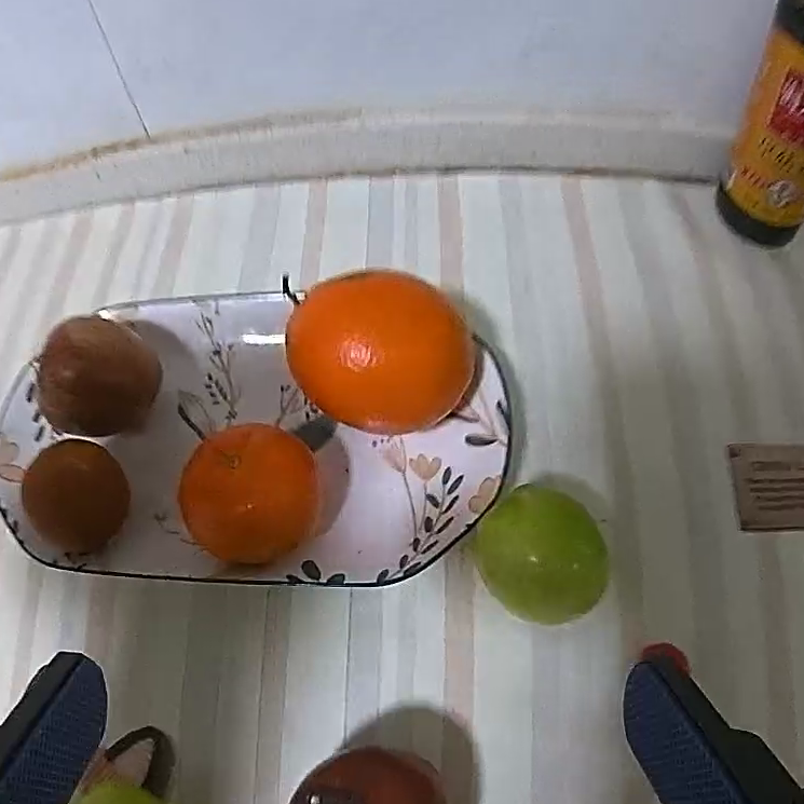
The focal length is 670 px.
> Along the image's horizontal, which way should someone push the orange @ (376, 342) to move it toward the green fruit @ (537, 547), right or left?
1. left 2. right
2
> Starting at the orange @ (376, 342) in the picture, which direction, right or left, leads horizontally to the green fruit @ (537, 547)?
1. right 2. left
1
